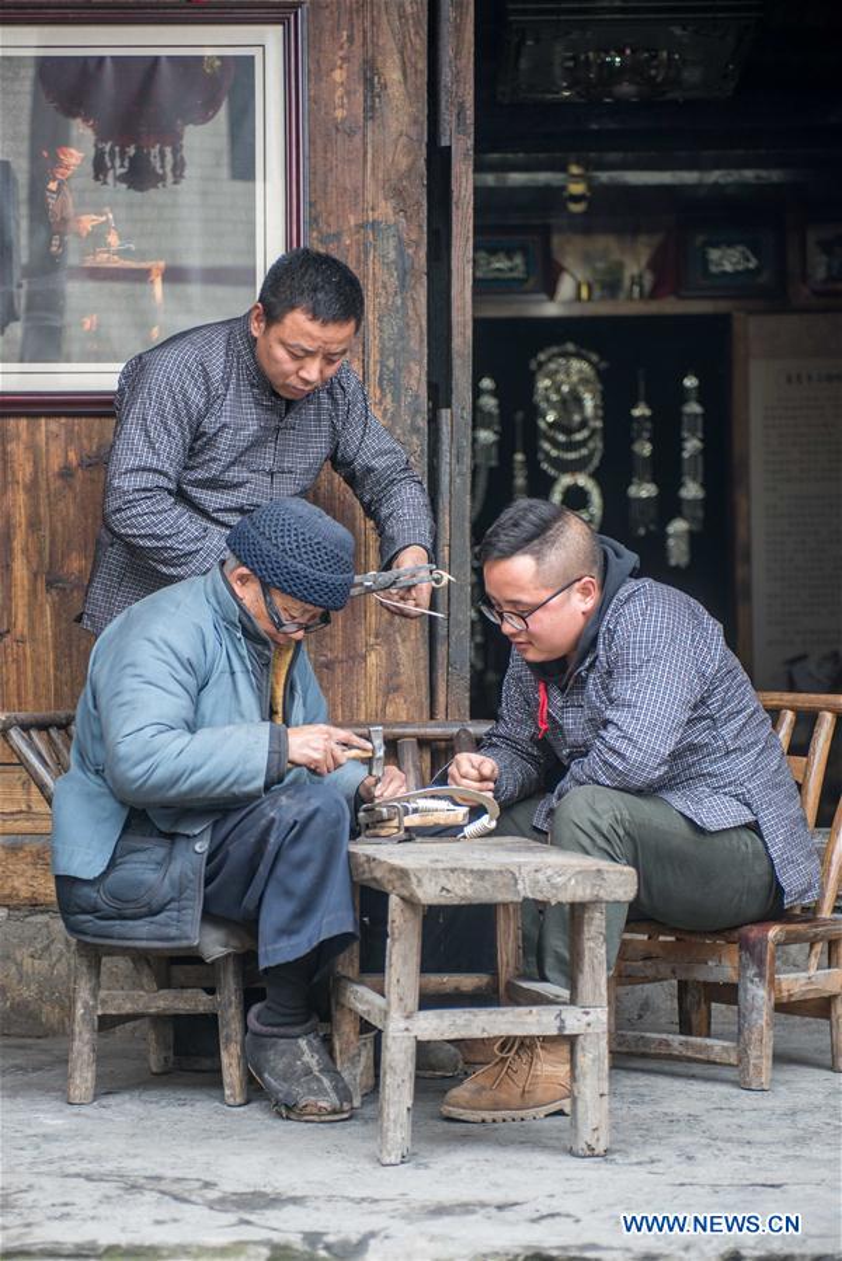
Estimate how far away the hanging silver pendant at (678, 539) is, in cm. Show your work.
Endpoints: (679, 516), (679, 569)
Real size ~ 25.8 cm
Size in pixels = 569 - 516 = 53 px
Focal length ~ 1740 px
Depth = focal length * real size / size in pixels = 1740 * 25.8 / 53 = 847.0 cm
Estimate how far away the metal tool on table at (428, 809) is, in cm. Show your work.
Endpoints: (357, 814), (499, 811)
Real size ~ 31.1 cm
Size in pixels = sqrt((499 - 357)**2 + (814 - 811)**2) = 142 px
Depth = focal length * real size / size in pixels = 1740 * 31.1 / 142 = 381.1 cm
